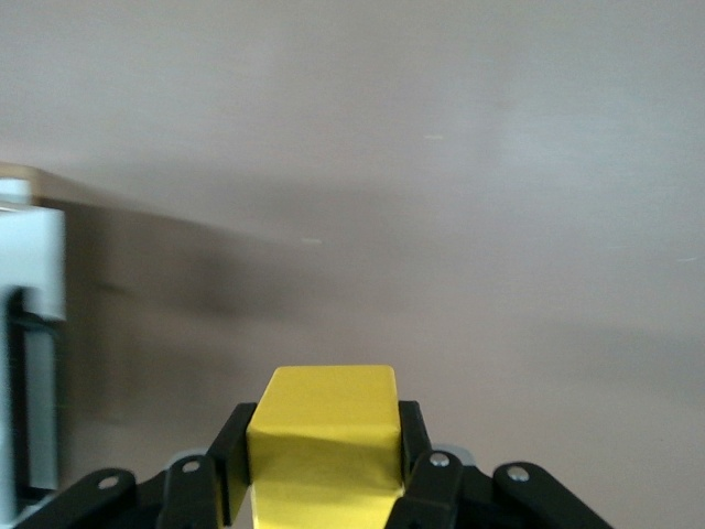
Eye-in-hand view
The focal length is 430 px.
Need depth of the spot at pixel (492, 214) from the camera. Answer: Roughly 39.6 centimeters
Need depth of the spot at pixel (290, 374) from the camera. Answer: Roughly 16.3 centimeters
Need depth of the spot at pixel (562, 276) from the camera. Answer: Roughly 39.8 centimeters
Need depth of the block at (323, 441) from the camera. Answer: Roughly 13.0 centimeters
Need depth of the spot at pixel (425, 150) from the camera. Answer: Roughly 39.3 centimeters
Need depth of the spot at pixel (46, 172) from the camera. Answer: Roughly 45.4 centimeters
